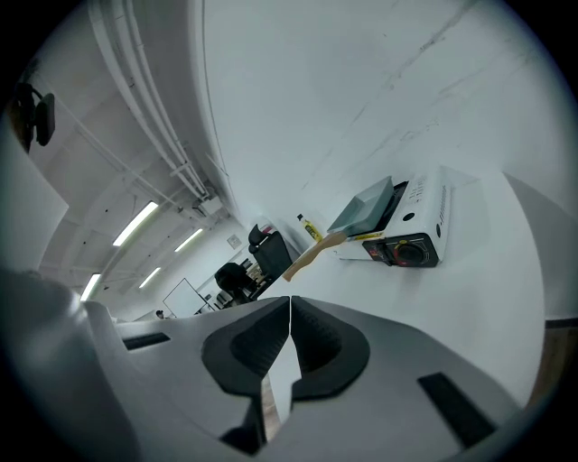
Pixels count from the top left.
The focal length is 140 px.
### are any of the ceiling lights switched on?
yes, several are on

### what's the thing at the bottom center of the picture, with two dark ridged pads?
it's the gripper, with its two black fingers.

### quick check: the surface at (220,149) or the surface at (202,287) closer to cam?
surface at (220,149)

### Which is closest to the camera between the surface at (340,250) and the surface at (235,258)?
surface at (340,250)

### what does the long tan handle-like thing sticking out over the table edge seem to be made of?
it looks like it's made of wood.

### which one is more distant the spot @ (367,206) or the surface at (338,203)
surface at (338,203)

